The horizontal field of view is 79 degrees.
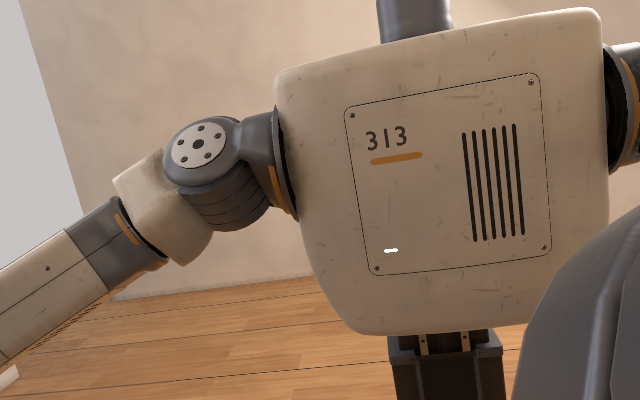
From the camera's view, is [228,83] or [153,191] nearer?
[153,191]

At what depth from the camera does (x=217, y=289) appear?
3.524m

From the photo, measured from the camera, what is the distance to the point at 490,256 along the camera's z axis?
1.121 feet

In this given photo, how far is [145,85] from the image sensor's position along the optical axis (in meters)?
3.247

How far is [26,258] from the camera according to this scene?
13.91 inches

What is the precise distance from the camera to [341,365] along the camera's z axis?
6.890 ft

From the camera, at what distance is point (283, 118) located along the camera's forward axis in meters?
0.365

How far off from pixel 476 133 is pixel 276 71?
298.2 cm

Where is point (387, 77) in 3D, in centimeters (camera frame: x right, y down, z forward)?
(5.6, -10.1, 32.3)

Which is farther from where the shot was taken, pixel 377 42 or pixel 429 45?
pixel 377 42

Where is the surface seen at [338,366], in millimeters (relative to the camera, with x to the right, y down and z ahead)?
(99, 893, 2096)

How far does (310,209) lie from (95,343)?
320.3cm

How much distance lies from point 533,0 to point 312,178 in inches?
126.12

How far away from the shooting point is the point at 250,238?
3.426m

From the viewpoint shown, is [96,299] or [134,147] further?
[134,147]

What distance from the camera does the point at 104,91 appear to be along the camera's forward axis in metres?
3.298

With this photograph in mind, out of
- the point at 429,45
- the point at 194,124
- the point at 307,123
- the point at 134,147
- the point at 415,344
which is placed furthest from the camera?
the point at 134,147

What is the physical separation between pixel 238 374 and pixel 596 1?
3428 mm

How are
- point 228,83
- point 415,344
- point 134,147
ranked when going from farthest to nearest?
point 134,147 → point 228,83 → point 415,344

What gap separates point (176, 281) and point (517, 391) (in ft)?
12.699

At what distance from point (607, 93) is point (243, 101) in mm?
3060

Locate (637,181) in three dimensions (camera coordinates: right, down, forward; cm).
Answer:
(241.3, -14.1, 297.1)

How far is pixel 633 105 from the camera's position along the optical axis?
1.006ft
